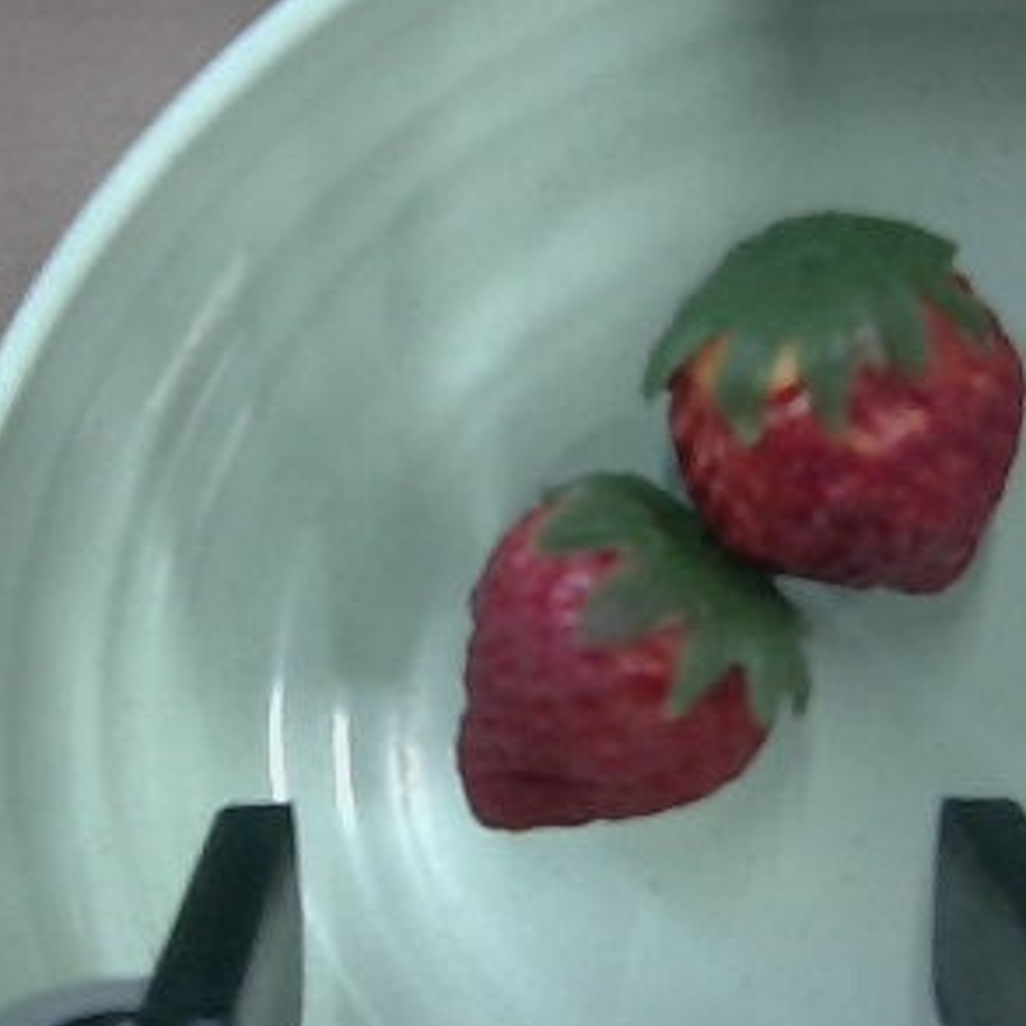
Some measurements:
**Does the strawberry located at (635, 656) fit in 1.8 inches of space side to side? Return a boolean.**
true

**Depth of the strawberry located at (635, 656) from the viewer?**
5.6 inches

